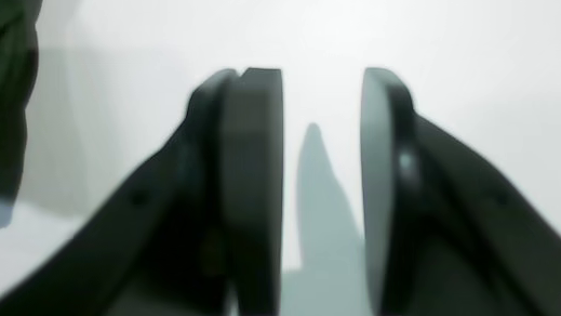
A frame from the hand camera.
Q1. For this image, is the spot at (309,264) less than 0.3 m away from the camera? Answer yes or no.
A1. Yes

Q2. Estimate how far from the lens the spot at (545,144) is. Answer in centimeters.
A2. Around 17.3 cm

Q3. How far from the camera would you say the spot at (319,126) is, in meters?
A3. Around 0.173 m

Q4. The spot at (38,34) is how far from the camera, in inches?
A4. Around 6.8 in

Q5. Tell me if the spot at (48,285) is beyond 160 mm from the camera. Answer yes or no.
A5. No

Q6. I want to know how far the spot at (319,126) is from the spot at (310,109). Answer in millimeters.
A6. Around 5 mm

